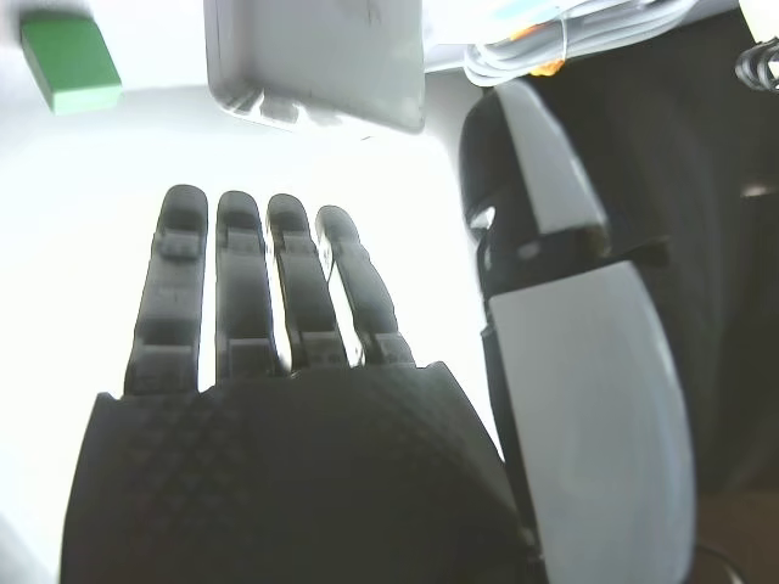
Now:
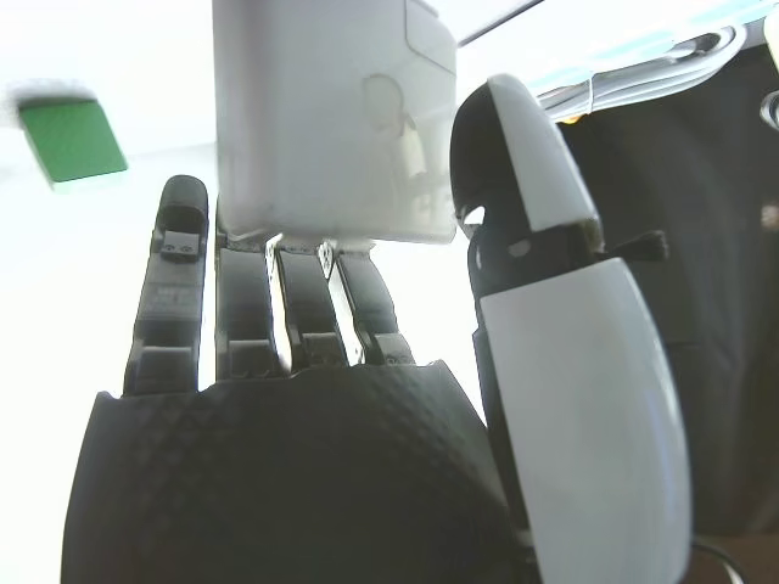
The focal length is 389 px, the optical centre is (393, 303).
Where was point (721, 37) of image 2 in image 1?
out of view
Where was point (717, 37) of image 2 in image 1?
out of view
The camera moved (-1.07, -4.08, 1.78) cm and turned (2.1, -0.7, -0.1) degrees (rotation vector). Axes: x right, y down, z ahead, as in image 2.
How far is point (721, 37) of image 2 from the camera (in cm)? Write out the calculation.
In image 1: out of view, so can't triangulate
Depth by eye ≈ 25.6 cm
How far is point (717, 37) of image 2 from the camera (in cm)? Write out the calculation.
In image 1: out of view, so can't triangulate
Depth by eye ≈ 25.7 cm
